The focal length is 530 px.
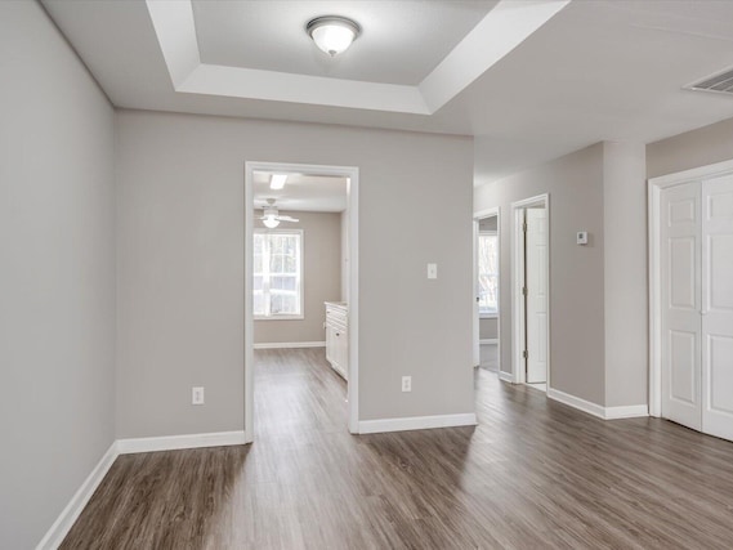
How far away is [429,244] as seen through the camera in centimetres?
439

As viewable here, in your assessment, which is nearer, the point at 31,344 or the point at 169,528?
the point at 31,344

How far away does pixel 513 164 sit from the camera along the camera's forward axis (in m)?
5.50

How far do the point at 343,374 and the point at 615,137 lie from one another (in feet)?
12.8

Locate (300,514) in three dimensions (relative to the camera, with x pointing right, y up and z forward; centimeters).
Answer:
(-34, -124, 276)

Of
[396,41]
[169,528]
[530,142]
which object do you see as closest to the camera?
[169,528]

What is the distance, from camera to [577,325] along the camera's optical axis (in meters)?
4.91

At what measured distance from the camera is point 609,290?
4.56 meters

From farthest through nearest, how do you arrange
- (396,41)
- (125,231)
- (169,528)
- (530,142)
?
(530,142) → (125,231) → (396,41) → (169,528)

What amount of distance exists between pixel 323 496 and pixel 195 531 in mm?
710

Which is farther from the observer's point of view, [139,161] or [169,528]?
[139,161]

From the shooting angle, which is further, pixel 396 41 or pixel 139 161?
pixel 139 161

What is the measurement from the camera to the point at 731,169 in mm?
3830

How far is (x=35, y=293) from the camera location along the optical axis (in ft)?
7.41

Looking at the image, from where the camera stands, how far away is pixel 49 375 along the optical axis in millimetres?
2416

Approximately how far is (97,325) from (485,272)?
7684mm

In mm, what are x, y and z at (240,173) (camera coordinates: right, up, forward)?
(-936, 757, 3977)

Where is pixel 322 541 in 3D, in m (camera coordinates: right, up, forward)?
(-0.20, -1.24, 2.48)

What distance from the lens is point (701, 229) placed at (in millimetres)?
4118

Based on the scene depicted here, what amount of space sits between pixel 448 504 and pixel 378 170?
254cm

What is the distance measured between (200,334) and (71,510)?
1456mm

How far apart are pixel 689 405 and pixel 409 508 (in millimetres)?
2789

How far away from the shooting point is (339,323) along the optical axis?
668cm
